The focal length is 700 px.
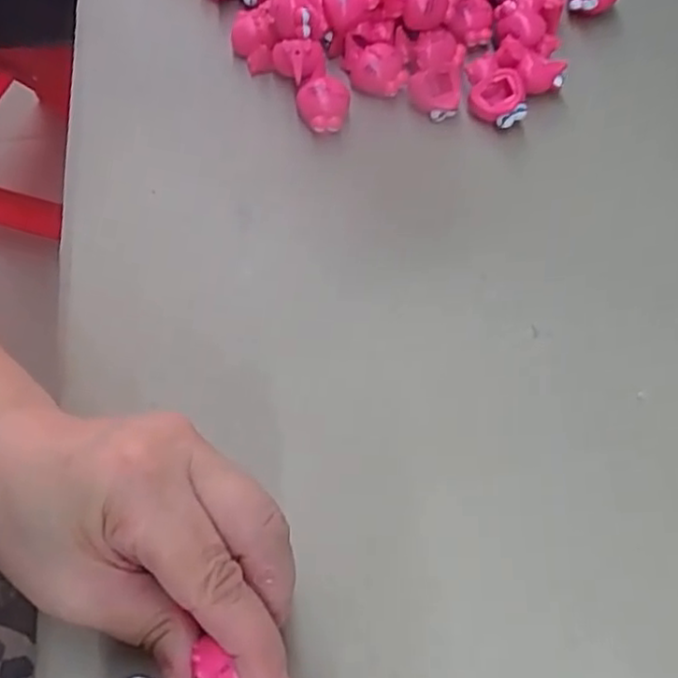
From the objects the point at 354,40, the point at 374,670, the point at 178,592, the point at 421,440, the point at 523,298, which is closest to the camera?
the point at 178,592

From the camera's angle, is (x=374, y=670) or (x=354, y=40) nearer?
(x=374, y=670)

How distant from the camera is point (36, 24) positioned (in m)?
0.66

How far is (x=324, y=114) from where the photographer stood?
0.33 metres

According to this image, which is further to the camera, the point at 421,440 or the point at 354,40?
the point at 354,40

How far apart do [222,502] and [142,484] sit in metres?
0.02

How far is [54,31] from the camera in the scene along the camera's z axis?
665 mm

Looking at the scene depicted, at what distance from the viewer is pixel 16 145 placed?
126.8 cm

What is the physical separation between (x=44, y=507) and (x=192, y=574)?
0.159ft

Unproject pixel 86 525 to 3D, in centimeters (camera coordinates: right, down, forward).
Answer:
(-7.2, 5.3, 19.7)

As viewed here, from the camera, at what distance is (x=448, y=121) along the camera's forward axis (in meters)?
0.35

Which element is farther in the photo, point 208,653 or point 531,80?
point 531,80

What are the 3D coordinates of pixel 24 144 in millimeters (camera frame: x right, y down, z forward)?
(-603, -373, 1264)

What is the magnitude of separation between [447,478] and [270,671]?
10.7 cm

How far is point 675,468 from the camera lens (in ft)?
0.96

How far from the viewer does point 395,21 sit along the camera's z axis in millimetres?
352

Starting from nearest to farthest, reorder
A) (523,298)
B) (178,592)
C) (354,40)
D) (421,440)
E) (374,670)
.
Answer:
(178,592) < (374,670) < (421,440) < (523,298) < (354,40)

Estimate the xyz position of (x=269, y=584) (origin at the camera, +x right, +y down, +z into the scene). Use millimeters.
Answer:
(-21, 70, 207)

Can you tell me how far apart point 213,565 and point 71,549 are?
42 millimetres

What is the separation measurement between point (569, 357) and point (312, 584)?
0.14 meters

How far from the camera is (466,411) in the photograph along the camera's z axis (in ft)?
0.95

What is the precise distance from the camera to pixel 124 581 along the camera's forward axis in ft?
0.69

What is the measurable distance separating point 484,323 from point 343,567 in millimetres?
117
